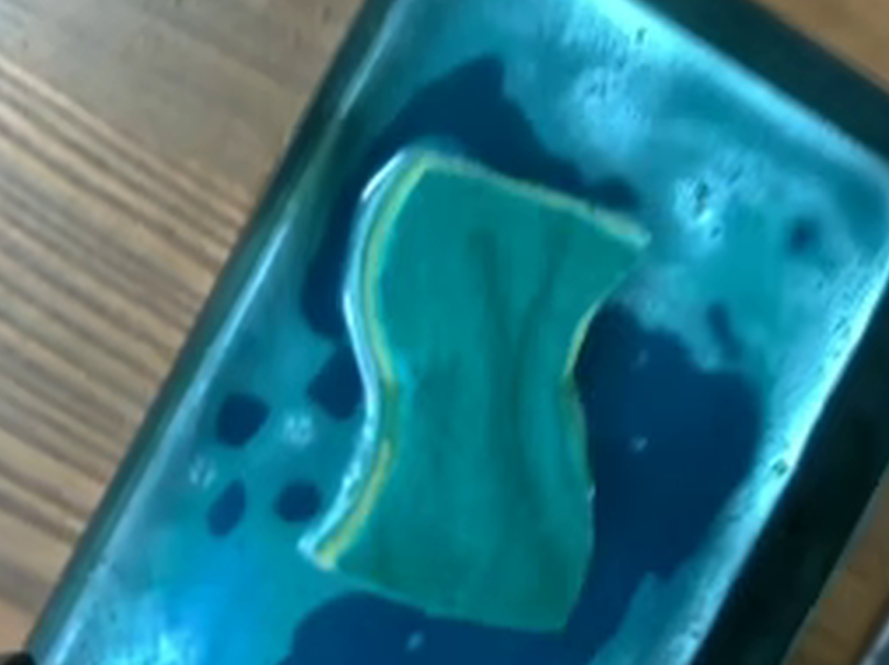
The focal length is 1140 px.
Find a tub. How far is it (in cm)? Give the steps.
Position in the image: (873, 313)
Edge pixels: (212, 305), (805, 615)
Apparent size = sqrt((805 - 212)^2 + (615 - 305)^2) = 669 px
Real size ≈ 20.1 cm
Depth = focal length * real size / apparent size = 1140 * 20.1 / 669 = 34.3 cm
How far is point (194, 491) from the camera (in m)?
0.306
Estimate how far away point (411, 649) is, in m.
0.327
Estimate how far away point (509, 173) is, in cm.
31.8
